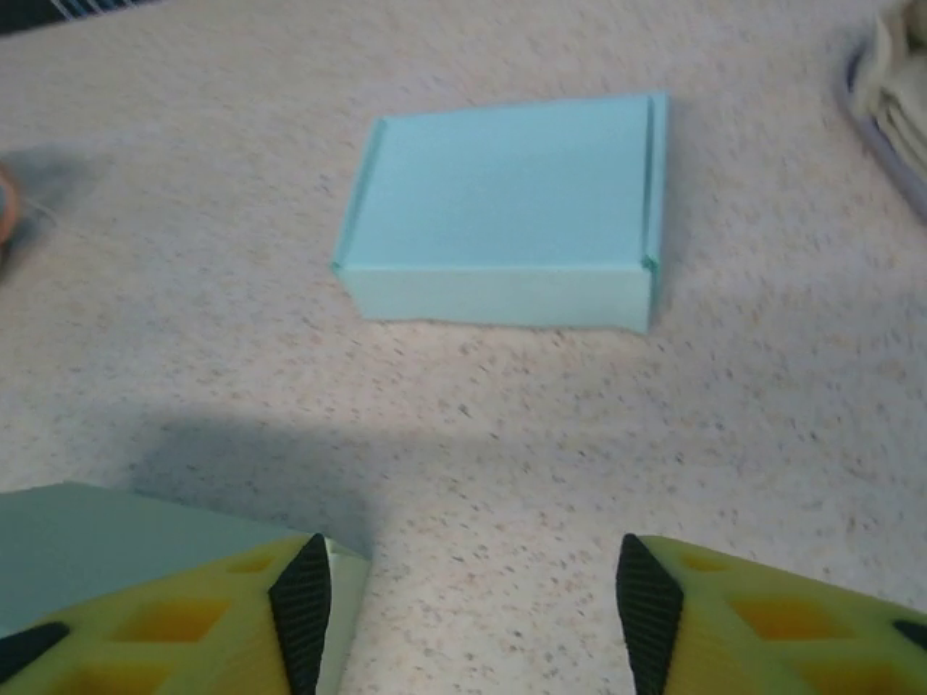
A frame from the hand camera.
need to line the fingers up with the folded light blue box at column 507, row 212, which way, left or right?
Right, as far as I can tell.
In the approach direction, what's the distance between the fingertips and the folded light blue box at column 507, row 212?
Looks like 19.6 cm.
